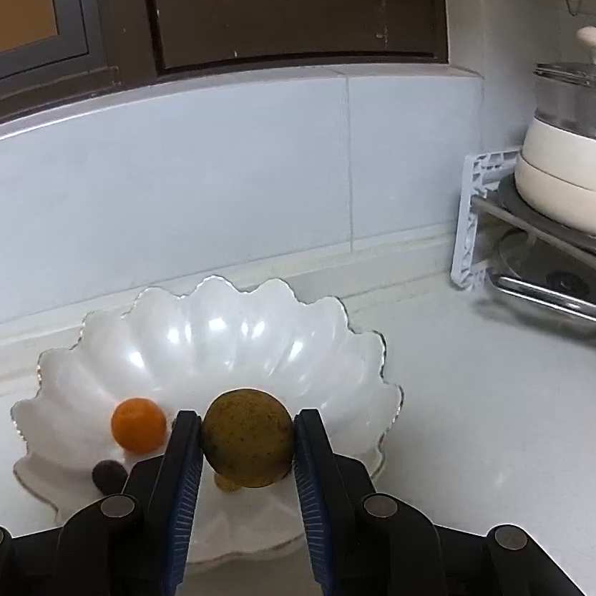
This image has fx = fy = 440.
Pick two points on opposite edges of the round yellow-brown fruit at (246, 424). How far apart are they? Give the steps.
Actual size ≈ 2.8 cm
Edge pixels: (243, 388), (253, 489)
Apparent size = √((253 - 243)² + (489 - 388)²) = 101 px
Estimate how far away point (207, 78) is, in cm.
39.9
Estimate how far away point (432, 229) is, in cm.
50.7
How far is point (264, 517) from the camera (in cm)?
27.0
